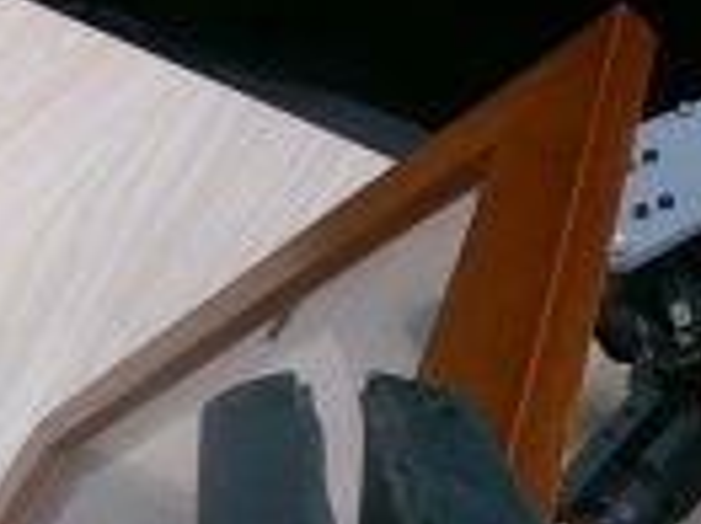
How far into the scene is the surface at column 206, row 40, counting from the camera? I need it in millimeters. About 976 mm.
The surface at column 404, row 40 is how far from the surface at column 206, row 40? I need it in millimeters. About 179 mm.
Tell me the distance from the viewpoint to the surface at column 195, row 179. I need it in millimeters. About 506 mm.
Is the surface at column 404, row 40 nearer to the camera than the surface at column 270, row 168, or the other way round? The surface at column 270, row 168.
